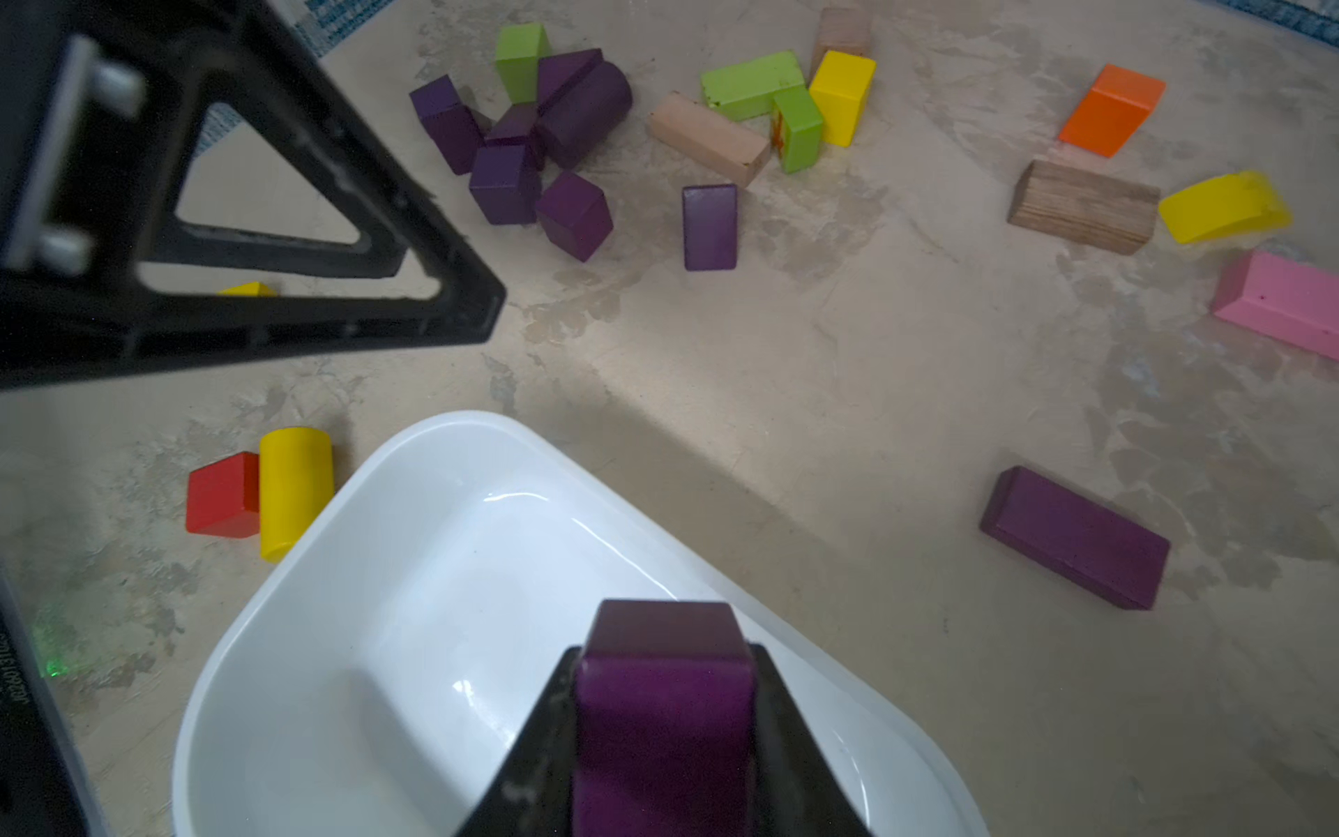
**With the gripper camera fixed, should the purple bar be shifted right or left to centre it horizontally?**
left

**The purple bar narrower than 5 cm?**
yes

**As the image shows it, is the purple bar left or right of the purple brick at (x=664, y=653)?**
right

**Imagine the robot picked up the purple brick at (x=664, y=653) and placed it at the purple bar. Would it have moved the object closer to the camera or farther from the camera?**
farther

